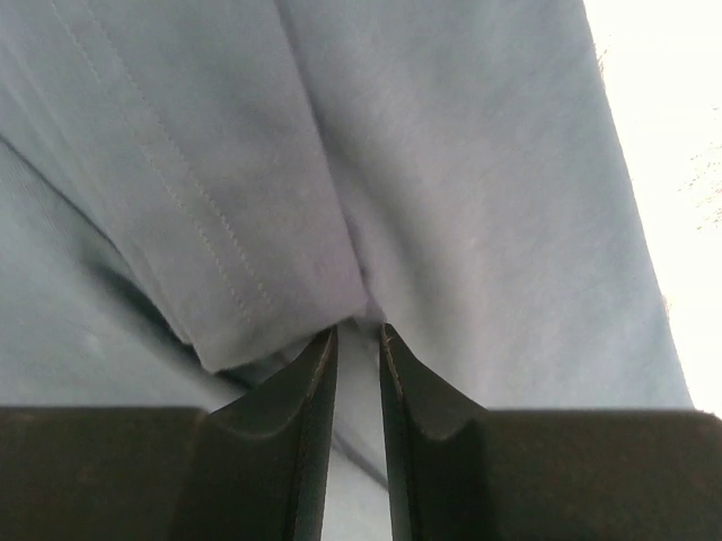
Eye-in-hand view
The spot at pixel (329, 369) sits 10.3 cm from the camera.
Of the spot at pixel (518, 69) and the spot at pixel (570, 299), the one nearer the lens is the spot at pixel (518, 69).
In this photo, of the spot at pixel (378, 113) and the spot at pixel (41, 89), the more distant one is the spot at pixel (378, 113).
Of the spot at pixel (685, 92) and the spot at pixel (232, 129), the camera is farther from the spot at pixel (685, 92).
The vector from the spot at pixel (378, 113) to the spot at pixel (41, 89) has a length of 8.4 cm.
